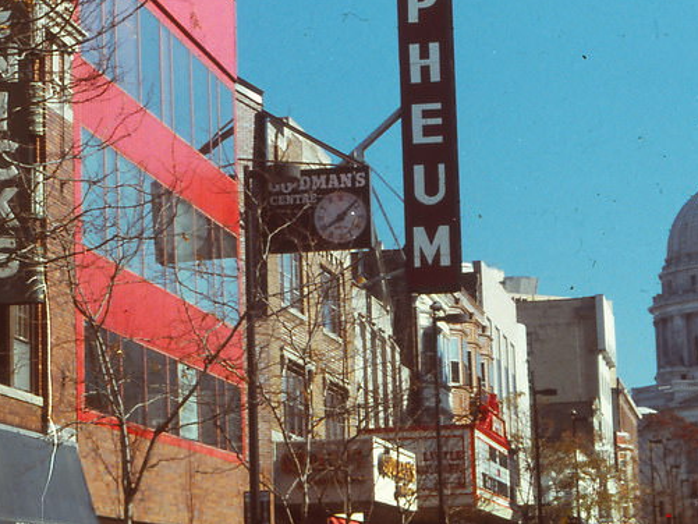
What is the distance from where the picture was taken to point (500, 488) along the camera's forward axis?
76.5 meters

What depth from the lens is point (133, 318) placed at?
122ft

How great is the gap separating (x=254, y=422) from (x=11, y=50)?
1394 centimetres

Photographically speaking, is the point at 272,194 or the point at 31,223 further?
the point at 272,194

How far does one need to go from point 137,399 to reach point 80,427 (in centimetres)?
363

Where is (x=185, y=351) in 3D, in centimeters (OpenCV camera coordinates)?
(-362, 200, 4078)

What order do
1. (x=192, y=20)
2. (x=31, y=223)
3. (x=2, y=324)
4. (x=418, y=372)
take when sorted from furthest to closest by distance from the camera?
1. (x=418, y=372)
2. (x=192, y=20)
3. (x=2, y=324)
4. (x=31, y=223)

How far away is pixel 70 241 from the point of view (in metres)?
28.2

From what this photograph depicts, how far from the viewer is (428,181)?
45.5m

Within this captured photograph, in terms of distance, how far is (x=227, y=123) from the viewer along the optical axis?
4605 centimetres

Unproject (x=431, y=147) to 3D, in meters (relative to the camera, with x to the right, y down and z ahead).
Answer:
(2.06, -2.89, 45.59)

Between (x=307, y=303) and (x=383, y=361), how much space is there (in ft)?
44.2

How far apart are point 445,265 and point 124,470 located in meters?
19.4

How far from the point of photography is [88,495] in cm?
3422

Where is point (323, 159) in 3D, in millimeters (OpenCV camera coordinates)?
(-811, -3324, 59084)

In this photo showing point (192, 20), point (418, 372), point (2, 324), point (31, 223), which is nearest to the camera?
point (31, 223)

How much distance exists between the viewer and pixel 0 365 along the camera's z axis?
103 feet

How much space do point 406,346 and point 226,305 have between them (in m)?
28.1

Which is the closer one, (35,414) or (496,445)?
(35,414)

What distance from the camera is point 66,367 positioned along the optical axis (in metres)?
33.8

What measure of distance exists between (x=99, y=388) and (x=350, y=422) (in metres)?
21.0

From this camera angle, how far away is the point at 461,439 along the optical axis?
57994mm

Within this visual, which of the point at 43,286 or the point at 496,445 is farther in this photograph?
the point at 496,445
